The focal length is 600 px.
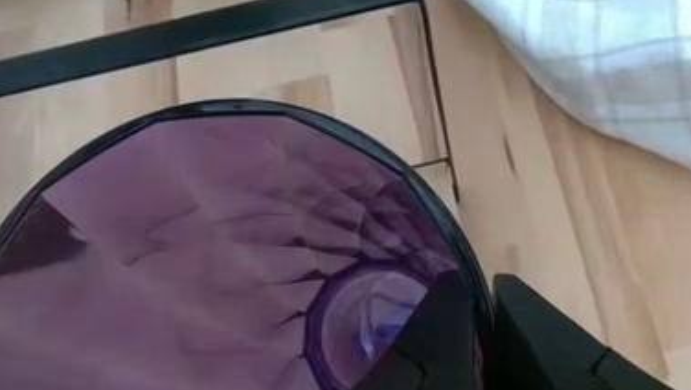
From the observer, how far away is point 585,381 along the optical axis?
0.06 metres

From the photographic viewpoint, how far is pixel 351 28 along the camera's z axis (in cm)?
36.6

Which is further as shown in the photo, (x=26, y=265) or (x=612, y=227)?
(x=612, y=227)

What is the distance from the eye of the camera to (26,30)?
0.42 meters

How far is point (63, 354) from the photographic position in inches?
5.15

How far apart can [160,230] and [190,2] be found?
0.994 feet

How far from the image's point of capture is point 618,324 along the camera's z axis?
27.6 centimetres

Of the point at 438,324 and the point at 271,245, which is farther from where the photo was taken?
the point at 271,245

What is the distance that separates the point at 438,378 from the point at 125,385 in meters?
0.09

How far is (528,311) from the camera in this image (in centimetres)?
8.5

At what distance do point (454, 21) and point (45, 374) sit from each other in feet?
0.96

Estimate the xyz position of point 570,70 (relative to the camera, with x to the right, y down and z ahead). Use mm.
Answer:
(115, -63, 289)

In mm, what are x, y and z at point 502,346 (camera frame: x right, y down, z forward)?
(24, 23, 88)

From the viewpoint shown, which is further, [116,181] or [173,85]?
[173,85]

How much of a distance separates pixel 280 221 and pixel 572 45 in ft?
0.71

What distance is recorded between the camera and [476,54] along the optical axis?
341mm

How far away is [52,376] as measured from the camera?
0.425ft
